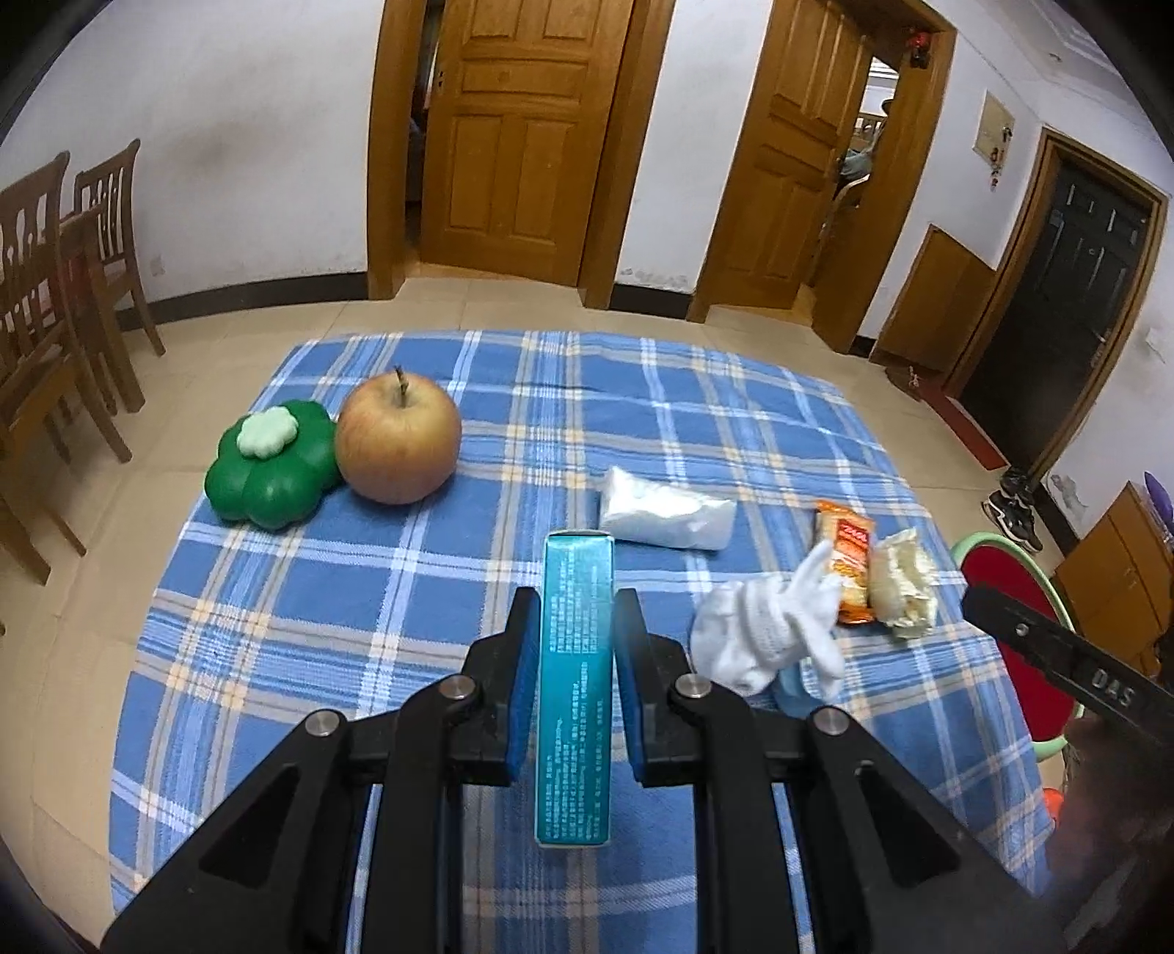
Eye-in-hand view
3 in: is the small white plastic pouch wider than that? Answer yes or no.
Answer:
no
Say how far the small white plastic pouch at (665, 511) is from the apple at (397, 437). Answer in a sentence.
Answer:
It comes to 5.4 in.
what depth is the apple at
Tell me briefly.
Answer:
7.8 in or so.
Between the teal box and the green pepper-shaped toy, which is further from where the shot was taken? Answer in a sentence.
Answer:
The farther one is the green pepper-shaped toy.
Along its longest axis, how long is the small white plastic pouch? Tell me briefly.
Answer:
About 2.9 in, I think.
